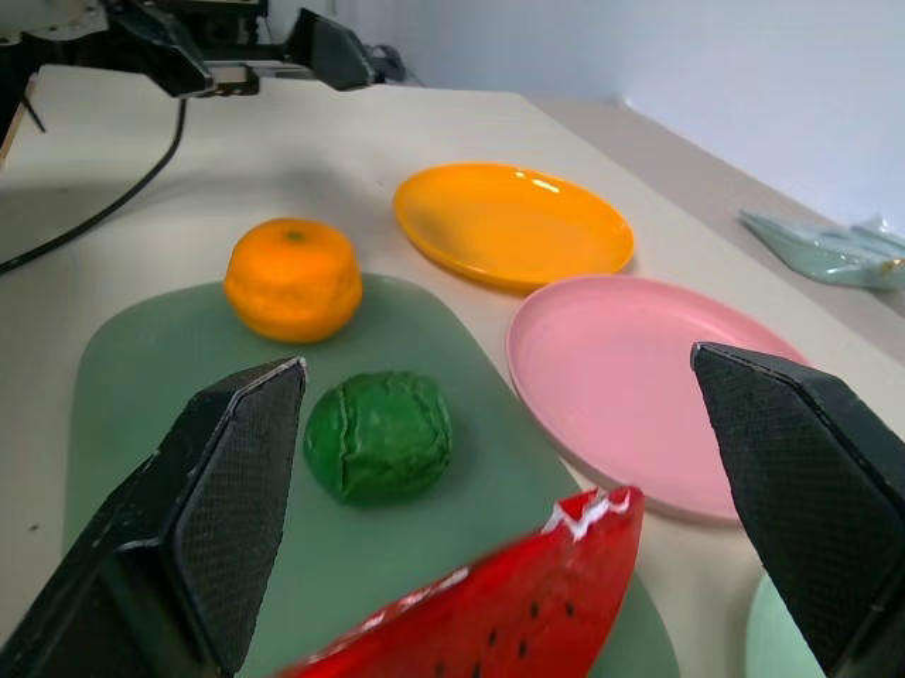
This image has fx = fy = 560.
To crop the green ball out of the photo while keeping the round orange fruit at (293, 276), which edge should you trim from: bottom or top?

Bottom

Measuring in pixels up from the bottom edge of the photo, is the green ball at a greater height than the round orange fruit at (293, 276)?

No

